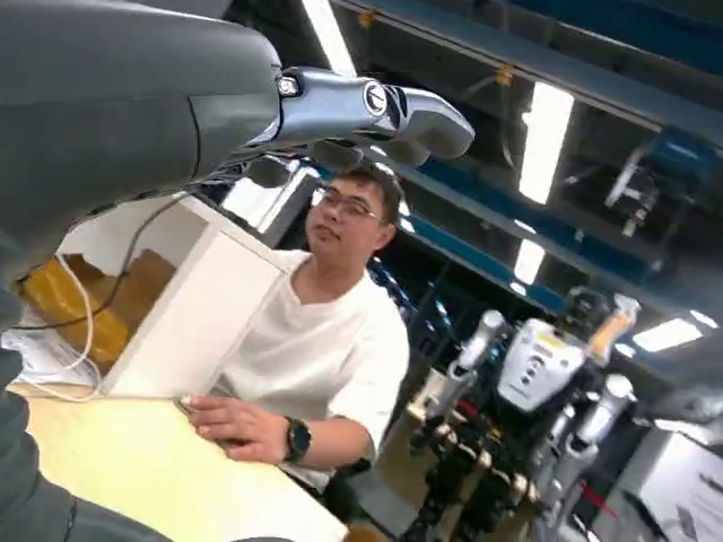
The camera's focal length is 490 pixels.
Operator: Estimate how far from the lens the spot at pixel 302,326 is. Give it in m. Reply in plain English.
Robot: In camera coordinates, the spot at pixel 302,326 has a depth of 0.916 m.
Operator: Is the spot at pixel 127,464 further back in the scene than the spot at pixel 301,316? Answer yes or no.
Robot: No
Operator: Depth estimate for the spot at pixel 234,244, please. Give it in m. Reply in plain English.
Robot: Judging by eye, the spot at pixel 234,244 is 0.641 m from the camera.
Operator: depth from camera for the spot at pixel 76,358
Give it in m. Reply in plain English.
Robot: Along the camera's viewing axis, the spot at pixel 76,358 is 0.594 m out.
Operator: Could you work out the distance between the spot at pixel 301,316 and the spot at pixel 302,326, in m? Reply in plain English.
Robot: distance from the spot at pixel 301,316 to the spot at pixel 302,326 is roughly 0.019 m
